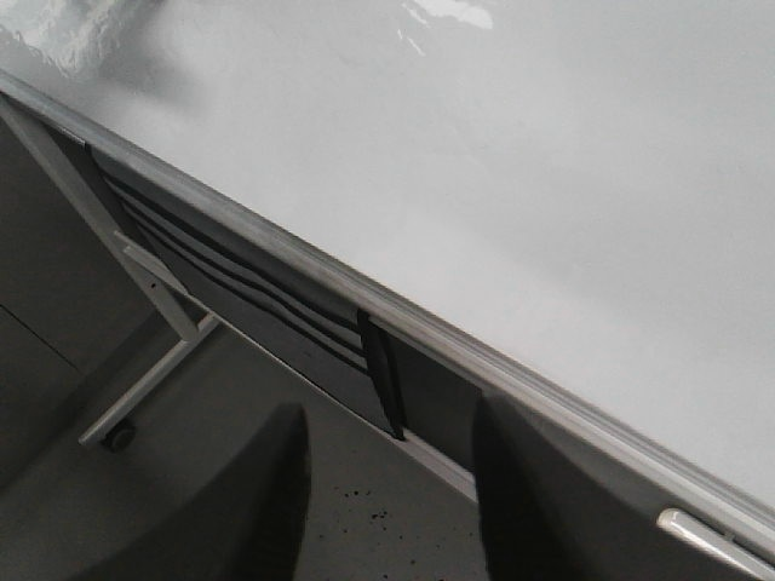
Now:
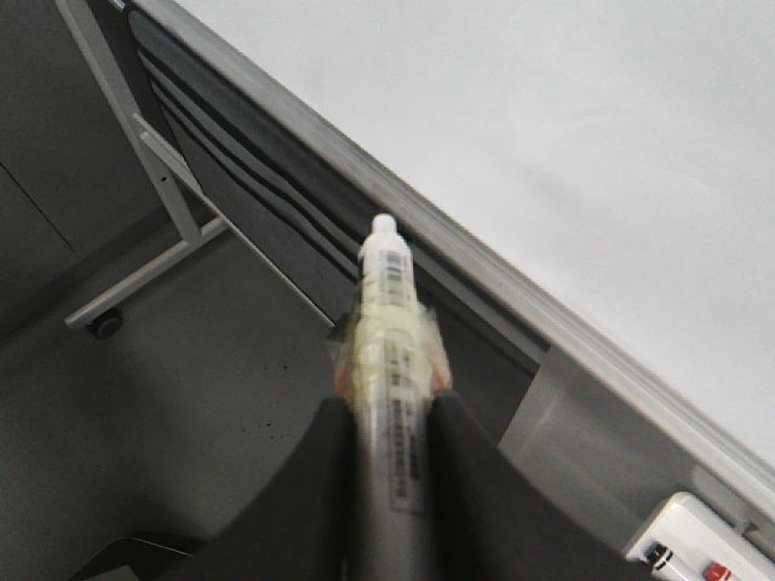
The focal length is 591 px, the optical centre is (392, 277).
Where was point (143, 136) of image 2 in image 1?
[126, 250]
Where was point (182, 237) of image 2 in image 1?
[181, 337]
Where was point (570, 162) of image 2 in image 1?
[481, 225]
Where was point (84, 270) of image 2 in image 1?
[91, 387]
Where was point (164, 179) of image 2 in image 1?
[153, 286]
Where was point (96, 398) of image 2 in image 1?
[119, 513]
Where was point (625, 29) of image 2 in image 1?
[498, 106]
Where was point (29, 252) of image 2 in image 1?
[35, 379]
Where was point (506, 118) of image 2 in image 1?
[419, 194]
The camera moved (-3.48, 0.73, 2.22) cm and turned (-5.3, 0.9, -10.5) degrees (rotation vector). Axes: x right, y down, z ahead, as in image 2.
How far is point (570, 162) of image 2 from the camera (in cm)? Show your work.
In image 1: (481, 225)
Lens distortion: small
Without the rotation = (481, 225) rotated by (5.3, -0.9, 10.5) degrees = (486, 186)
Parallax in x = 486 - 570 = -84 px
Pixels from centre = 486 - 392 = 94 px
Depth = (focal length * move right - pixels from centre * move ahead) / parallax = (591 * (-3.48) - 94 * 2.22) / (-84) = (-2056.68 - 208.68) / (-84) = -2265.36 / (-84) = 27.0 cm
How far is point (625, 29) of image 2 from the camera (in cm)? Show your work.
In image 1: (498, 106)
Lens distortion: small
Without the rotation = (498, 106) rotated by (5.3, -0.9, 10.5) degrees = (527, 68)
Parallax in x = 527 - 625 = -98 px
Pixels from centre = 527 - 392 = 135 px
Depth = (focal length * move right - pixels from centre * move ahead) / parallax = (591 * (-3.48) - 135 * 2.22) / (-98) = (-2056.68 - 299.7) / (-98) = -2356.38 / (-98) = 24.0 cm
